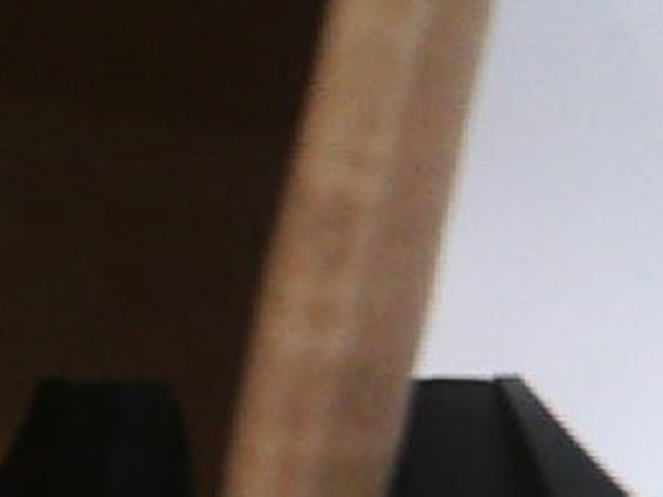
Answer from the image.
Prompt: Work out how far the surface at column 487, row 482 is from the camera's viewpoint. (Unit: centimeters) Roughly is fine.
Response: 10

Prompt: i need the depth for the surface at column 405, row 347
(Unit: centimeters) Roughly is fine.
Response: 8

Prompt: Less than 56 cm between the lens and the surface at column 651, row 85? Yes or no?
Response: Yes.

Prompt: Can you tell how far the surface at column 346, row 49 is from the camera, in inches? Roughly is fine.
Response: 3

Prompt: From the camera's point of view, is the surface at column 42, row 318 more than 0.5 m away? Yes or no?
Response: No.

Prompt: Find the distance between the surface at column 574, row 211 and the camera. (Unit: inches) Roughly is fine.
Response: 14

